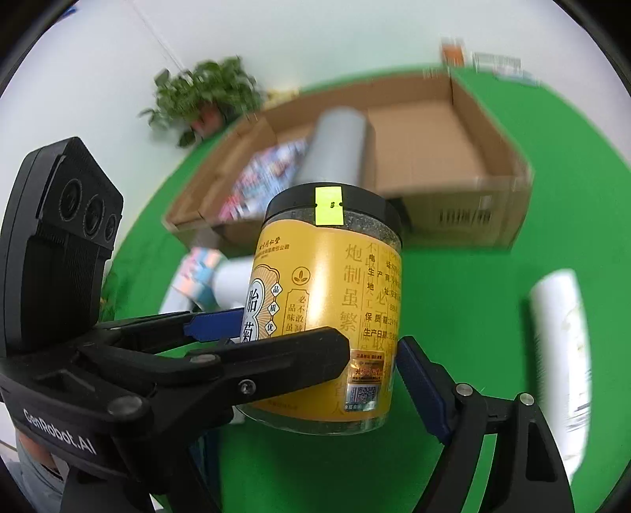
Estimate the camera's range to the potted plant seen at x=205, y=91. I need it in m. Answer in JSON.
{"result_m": 0.636}

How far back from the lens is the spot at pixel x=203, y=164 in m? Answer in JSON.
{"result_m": 0.385}

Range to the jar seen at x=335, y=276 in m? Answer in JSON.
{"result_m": 0.104}

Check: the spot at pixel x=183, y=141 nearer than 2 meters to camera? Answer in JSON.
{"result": true}

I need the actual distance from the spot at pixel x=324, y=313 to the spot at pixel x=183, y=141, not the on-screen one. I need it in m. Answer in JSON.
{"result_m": 1.116}

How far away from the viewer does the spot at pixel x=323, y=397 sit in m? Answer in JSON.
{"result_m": 0.091}

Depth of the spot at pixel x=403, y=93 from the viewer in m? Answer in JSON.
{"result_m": 0.328}

